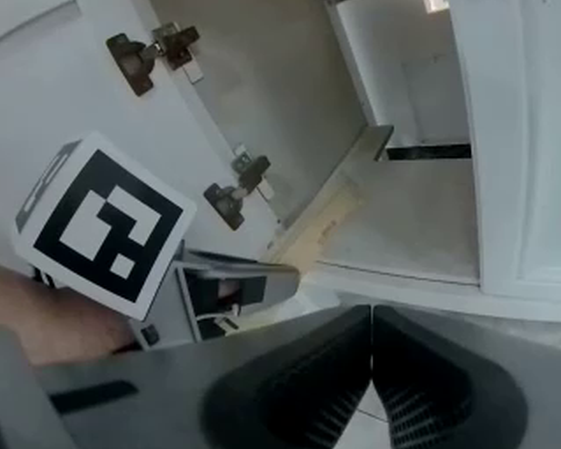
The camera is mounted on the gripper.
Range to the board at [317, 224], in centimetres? The board at [317, 224] sits about 26.6 cm away.
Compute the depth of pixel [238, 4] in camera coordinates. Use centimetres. Somewhere near 29.7 cm.
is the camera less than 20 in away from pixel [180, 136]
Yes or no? Yes.
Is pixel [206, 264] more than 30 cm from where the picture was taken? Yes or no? No.
